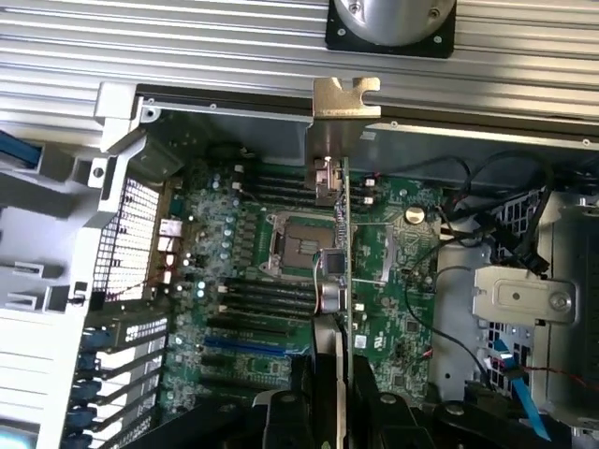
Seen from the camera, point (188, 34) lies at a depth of 484 mm.
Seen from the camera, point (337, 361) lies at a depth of 119 mm.
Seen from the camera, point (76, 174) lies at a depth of 420 mm.
